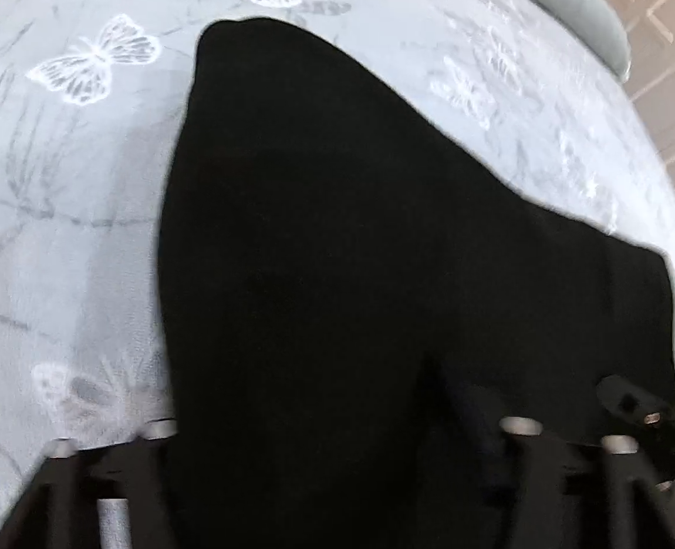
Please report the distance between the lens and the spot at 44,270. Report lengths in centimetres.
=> 10.4 cm
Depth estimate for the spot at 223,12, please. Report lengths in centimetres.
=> 18.1 cm
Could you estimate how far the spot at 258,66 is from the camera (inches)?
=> 5.8 in
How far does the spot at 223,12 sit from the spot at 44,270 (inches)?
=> 7.5 in
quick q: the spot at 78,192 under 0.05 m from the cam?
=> No
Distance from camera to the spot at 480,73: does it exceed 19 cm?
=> Yes
